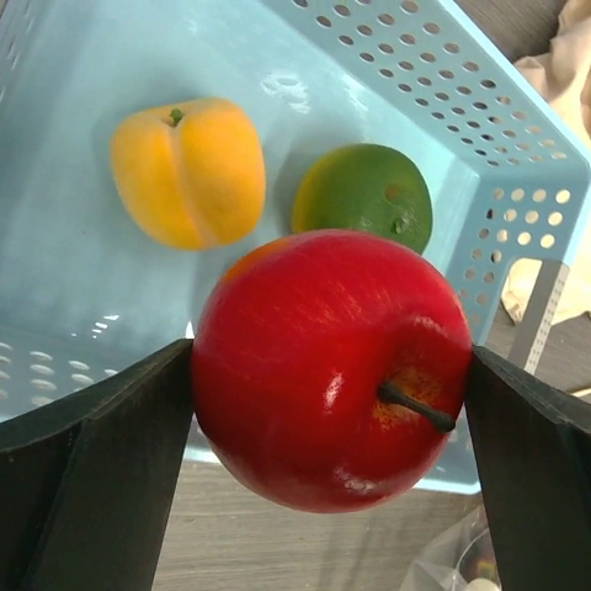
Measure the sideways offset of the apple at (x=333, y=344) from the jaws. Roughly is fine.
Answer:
Right by 2 mm
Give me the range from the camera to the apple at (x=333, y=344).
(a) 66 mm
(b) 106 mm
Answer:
(b)
